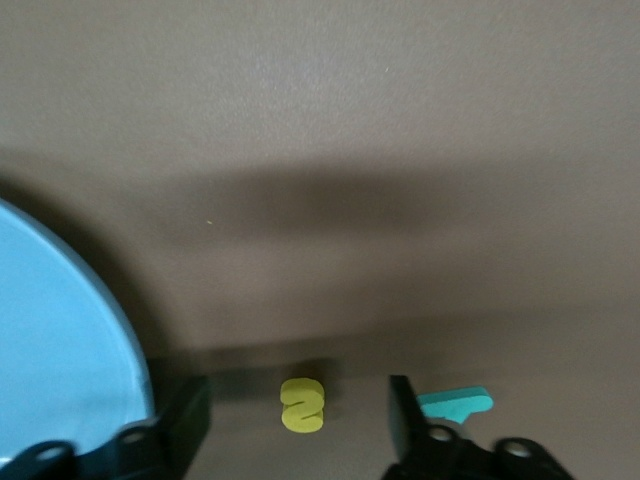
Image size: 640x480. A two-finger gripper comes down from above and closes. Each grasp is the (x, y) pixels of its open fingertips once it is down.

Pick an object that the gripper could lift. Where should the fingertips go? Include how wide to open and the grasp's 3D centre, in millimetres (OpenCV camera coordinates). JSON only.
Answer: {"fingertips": [[258, 404], [347, 403]], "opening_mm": 41, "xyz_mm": [-9, 74, 180]}

